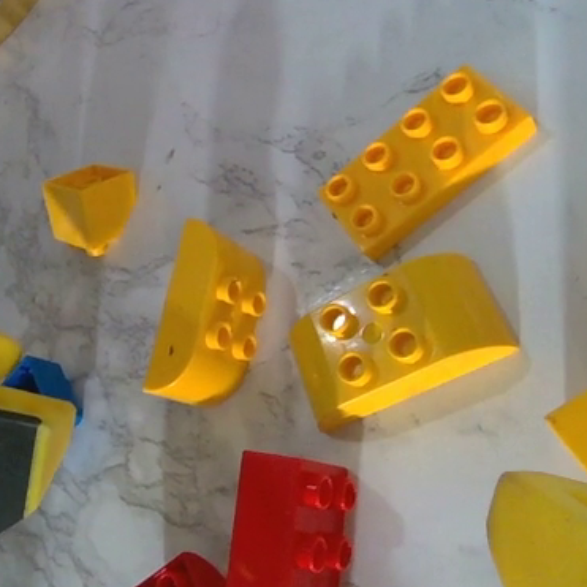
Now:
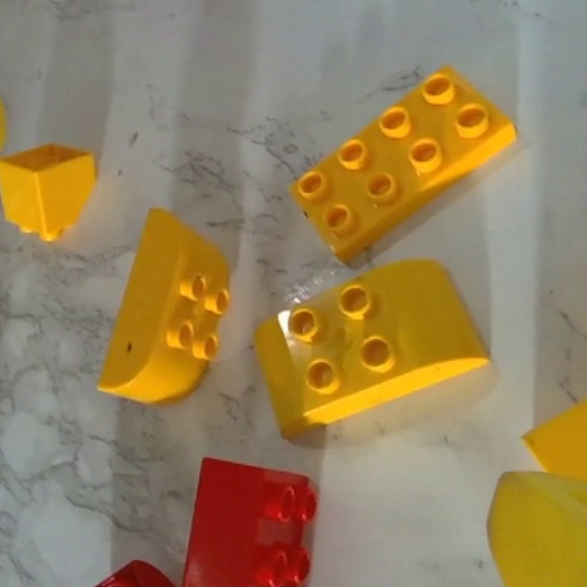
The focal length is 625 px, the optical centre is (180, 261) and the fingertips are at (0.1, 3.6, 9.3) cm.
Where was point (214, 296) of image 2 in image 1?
[250, 299]
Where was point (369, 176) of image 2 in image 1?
[393, 176]
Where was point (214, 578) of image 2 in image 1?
[257, 565]
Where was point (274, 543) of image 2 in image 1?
[315, 532]
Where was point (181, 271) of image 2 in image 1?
[217, 276]
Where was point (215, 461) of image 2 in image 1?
[255, 453]
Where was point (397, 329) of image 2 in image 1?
[425, 321]
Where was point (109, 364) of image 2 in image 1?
[153, 367]
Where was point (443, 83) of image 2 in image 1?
[461, 82]
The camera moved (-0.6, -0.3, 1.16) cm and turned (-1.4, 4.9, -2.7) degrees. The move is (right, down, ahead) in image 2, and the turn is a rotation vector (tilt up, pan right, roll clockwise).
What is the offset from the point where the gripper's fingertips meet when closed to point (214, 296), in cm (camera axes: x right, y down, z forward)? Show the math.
Match in image 1: (250, 299)
Lens distortion: small
Corrected for the turn = (250, 299) rotated by (1.4, -4.9, 2.7) degrees = (195, 285)
Disparity in x = 195 - 214 = -19 px
Pixels from centre = 195 - 180 = 15 px
Depth = (focal length * move right - pixels from centre * move ahead) / disparity = (625 * (-0.6) - 15 * 1.16) / (-19) = (-375 - 17.4) / (-19) = -392.4 / (-19) = 20.7 cm
Right of the camera = (x - centre x) * depth / focal length = (214 - 180) * 20.7 / 625 = 1.1 cm
Down from the camera = (y - centre y) * depth / focal length = (296 - 261) * 20.7 / 625 = 1.2 cm
From the fingertips = (right, down, depth) - fingertips = (1.1, 1.2, 20.7) - (0.1, 3.6, 9.3) = (1.0, -2.4, 11.4) cm
If I closed now, would that point be between the fingertips? no
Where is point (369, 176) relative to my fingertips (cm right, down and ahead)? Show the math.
Match in image 1: (393, 176)
Lens distortion: small
Corrected for the turn = (393, 176) rotated by (1.4, -4.9, 2.7) degrees = (340, 171)
Disparity in x = 340 - 369 = -29 px
Pixels from centre = 340 - 180 = 160 px
Depth = (focal length * move right - pixels from centre * move ahead) / disparity = (625 * (-0.6) - 160 * 1.16) / (-29) = (-375 - 185.6) / (-29) = -560.6 / (-29) = 19.3 cm
Right of the camera = (x - centre x) * depth / focal length = (369 - 180) * 19.3 / 625 = 5.8 cm
Down from the camera = (y - centre y) * depth / focal length = (176 - 261) * 19.3 / 625 = -2.6 cm
From the fingertips = (right, down, depth) - fingertips = (5.8, -2.6, 19.3) - (0.1, 3.6, 9.3) = (5.7, -6.2, 10.0) cm
If I closed now, would that point be between the fingertips? no
